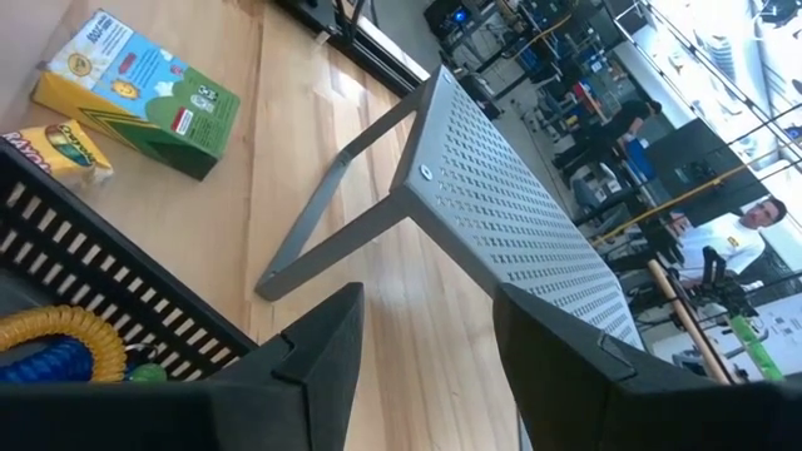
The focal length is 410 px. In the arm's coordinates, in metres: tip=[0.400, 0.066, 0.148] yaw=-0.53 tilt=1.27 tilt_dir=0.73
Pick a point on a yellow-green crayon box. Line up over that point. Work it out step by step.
Yellow-green crayon box: at (115, 82)
Spot straight below the gripper: (175, 439)
Gap right in the image ≈ -0.114 m
Gap up in the image ≈ 0.161 m
Image right, in the arm's axes = (cos(yaw), sin(yaw)) = (cos(-0.53), sin(-0.53)) = (0.863, -0.506)
Image up, in the arm's axes = (-sin(yaw), cos(yaw)) = (0.506, 0.863)
Move = gap right × image right + gap up × image up = -0.114 × (0.863, -0.506) + 0.161 × (0.506, 0.863) = (-0.017, 0.197) m
Target = tip + move = (0.400, 0.066) + (-0.017, 0.197) = (0.383, 0.263) m
Distance to move = √((-0.017)² + 0.197²) = 0.198 m
Already lined up (within 0.02 m)? 0.198 ≥ 0.02, so no
